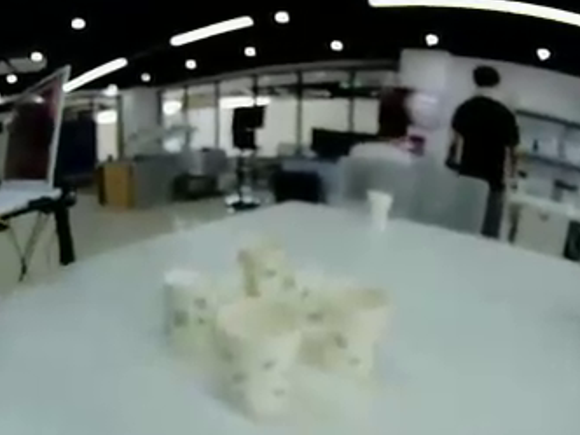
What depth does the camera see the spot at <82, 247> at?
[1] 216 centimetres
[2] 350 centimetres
2
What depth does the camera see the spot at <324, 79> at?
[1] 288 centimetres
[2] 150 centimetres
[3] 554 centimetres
3
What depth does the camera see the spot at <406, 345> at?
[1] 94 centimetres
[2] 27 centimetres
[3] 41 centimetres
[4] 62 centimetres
3
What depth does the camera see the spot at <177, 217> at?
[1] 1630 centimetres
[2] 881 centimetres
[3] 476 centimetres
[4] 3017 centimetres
3
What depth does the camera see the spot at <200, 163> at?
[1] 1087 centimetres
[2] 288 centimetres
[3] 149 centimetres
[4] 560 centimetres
4
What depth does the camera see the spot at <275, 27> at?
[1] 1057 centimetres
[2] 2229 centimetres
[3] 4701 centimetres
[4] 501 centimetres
4
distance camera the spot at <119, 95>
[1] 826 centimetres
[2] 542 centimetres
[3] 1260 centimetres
2
